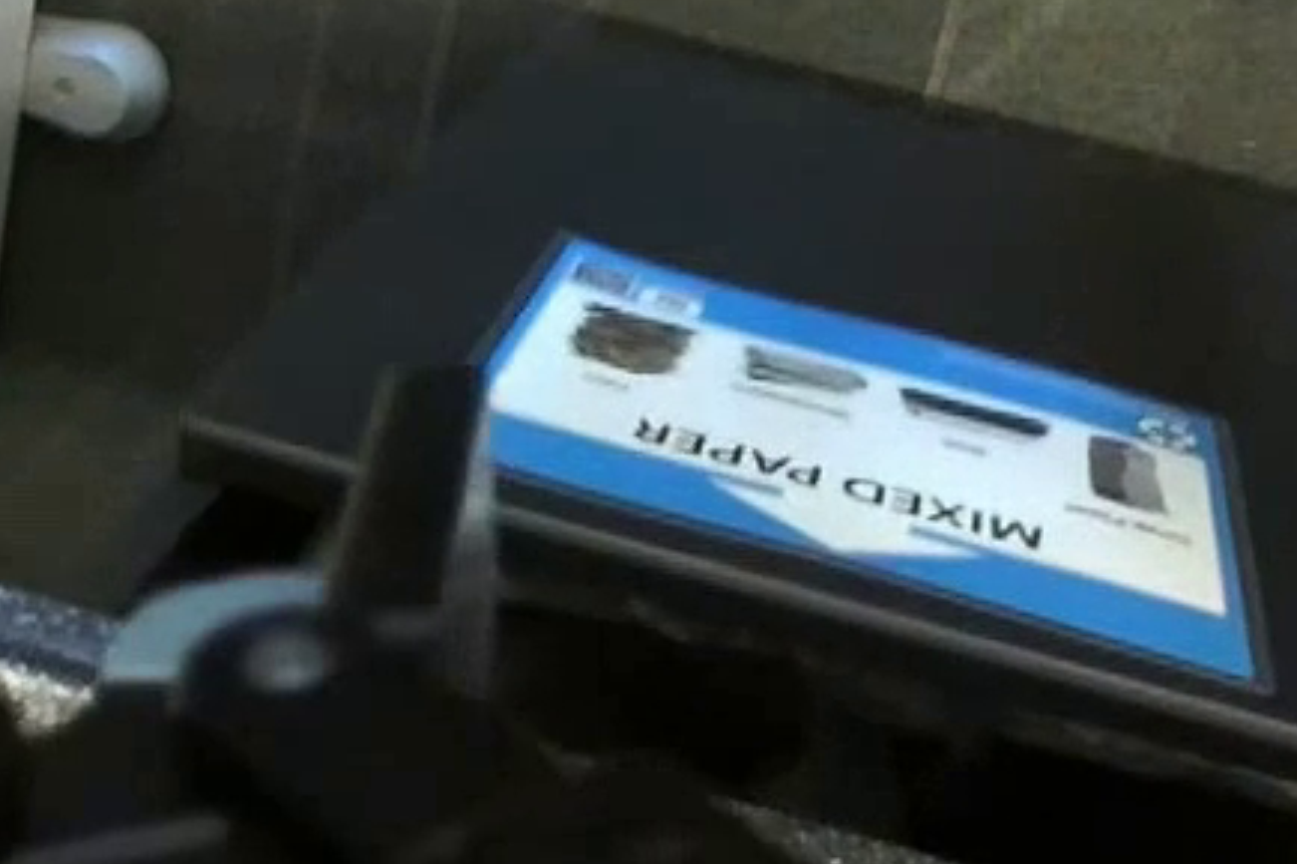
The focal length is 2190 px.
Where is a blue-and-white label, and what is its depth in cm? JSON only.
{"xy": [742, 414], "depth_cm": 81.3}
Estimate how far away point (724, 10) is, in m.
1.37
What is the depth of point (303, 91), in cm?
144.6
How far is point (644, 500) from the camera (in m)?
0.73
